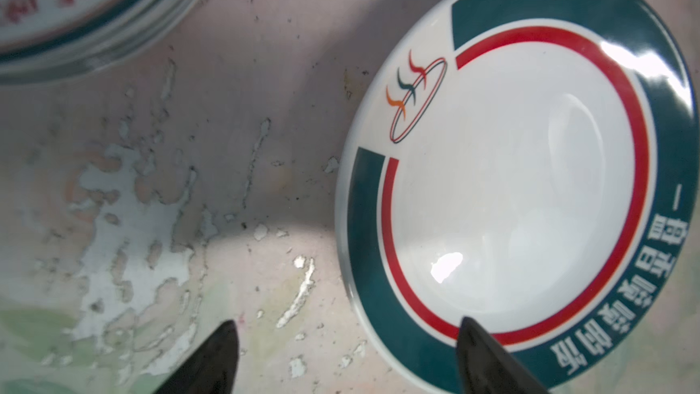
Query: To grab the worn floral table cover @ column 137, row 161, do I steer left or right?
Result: left
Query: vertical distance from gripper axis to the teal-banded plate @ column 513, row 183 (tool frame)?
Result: up by 1.6 cm
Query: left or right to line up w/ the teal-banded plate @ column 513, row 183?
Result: right
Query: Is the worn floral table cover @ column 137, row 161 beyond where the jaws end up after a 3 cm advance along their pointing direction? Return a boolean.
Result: true
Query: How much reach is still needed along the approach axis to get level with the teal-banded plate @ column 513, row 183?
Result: about 7.1 cm
